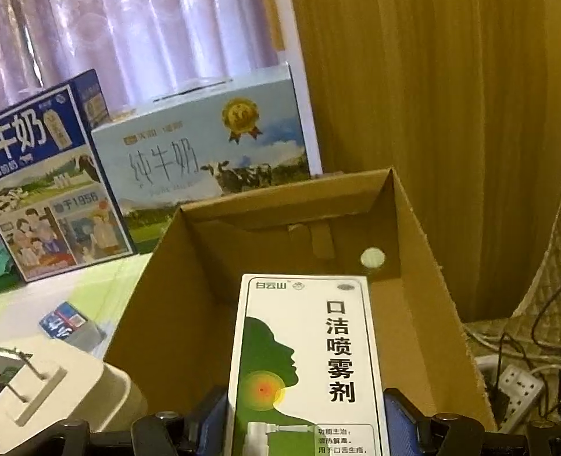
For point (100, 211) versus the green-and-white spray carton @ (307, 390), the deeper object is point (100, 211).
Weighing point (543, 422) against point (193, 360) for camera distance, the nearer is point (193, 360).
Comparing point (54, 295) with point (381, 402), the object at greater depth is point (54, 295).
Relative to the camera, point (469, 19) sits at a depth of 24.2 inches.
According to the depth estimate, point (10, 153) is 21.3 inches from the camera.
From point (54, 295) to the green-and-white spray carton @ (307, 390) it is 23.0 inches.
